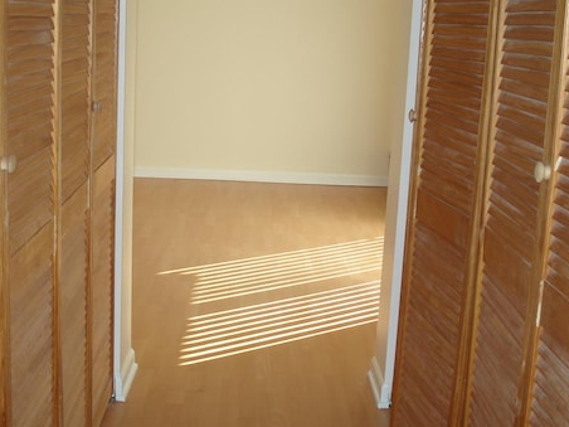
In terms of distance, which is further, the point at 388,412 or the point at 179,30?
the point at 179,30

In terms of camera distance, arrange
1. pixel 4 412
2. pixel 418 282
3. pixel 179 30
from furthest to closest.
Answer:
1. pixel 179 30
2. pixel 418 282
3. pixel 4 412

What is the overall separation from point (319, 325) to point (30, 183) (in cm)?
224

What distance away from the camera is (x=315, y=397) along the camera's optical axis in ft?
10.4

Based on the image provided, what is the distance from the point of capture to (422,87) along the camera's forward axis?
2389 mm

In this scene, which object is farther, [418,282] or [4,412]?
[418,282]

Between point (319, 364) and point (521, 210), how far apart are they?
1.87 meters

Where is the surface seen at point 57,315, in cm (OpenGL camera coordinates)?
(-54, -24, -207)

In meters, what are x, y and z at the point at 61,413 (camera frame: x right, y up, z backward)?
(-0.55, -0.49, -2.15)

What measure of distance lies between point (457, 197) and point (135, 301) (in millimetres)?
2289

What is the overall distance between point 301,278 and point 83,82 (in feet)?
7.89

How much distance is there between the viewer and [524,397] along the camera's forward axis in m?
1.61

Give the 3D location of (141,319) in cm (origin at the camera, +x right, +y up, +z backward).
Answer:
(-63, -47, -385)

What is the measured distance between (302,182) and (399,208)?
4042mm

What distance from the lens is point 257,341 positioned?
143 inches

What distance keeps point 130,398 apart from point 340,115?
427cm

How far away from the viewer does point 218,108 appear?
22.8 ft

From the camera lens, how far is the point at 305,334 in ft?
12.3

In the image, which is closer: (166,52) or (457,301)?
(457,301)

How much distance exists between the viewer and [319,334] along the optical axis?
3.75m

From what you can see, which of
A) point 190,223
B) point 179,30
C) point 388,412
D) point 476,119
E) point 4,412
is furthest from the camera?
point 179,30

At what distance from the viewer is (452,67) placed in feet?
7.12

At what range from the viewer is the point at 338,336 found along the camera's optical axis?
3.73 m
